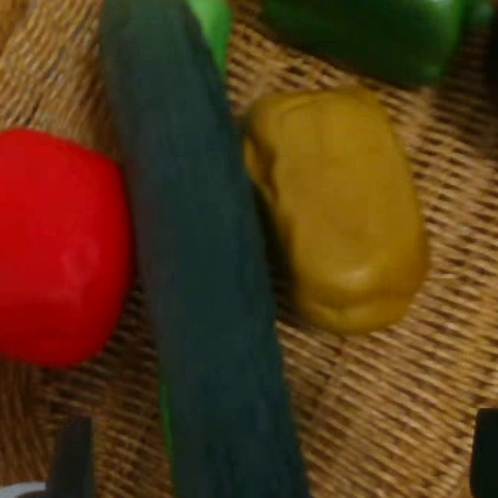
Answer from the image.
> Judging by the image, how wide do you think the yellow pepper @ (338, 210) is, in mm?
47
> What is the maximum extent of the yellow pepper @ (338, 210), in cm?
8.8
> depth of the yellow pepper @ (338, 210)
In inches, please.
11.1
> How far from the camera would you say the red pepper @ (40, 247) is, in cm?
27.5
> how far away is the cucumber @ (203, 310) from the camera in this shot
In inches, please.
9.6
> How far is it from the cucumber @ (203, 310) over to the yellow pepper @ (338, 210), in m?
0.068
